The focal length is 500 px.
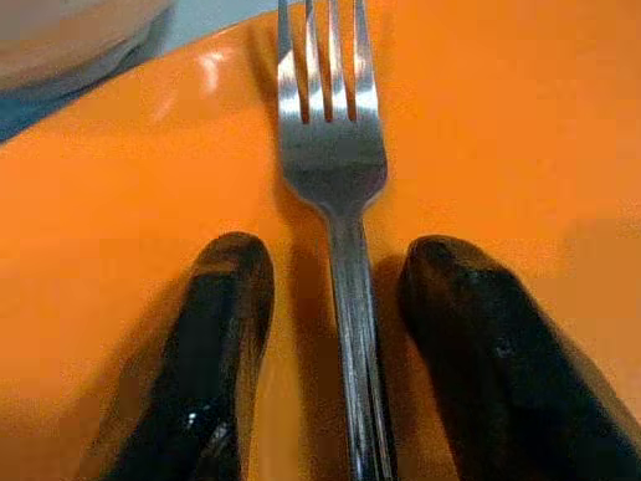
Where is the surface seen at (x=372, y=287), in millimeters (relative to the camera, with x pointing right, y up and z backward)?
(10, -9, -98)

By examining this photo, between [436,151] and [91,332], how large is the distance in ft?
0.270

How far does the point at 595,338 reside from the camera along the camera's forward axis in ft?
0.321

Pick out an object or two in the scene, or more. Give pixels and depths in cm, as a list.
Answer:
- fork [329, 144]: 11.6 cm

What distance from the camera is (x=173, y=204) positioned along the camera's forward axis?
109 mm

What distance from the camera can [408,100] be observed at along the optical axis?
116 mm

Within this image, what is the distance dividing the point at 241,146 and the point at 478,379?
2.86 inches

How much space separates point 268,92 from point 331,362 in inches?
2.57

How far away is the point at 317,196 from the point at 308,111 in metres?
0.024

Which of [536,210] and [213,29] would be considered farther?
[213,29]

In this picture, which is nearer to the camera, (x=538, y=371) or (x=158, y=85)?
(x=538, y=371)

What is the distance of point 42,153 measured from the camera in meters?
0.109

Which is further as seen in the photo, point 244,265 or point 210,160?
point 210,160

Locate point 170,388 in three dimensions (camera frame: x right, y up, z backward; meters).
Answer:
(-0.019, -0.019, -0.063)

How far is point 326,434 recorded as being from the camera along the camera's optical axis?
90 millimetres

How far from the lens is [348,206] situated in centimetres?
10.8

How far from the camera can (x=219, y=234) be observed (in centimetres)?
10.6

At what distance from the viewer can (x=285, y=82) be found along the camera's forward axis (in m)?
0.124
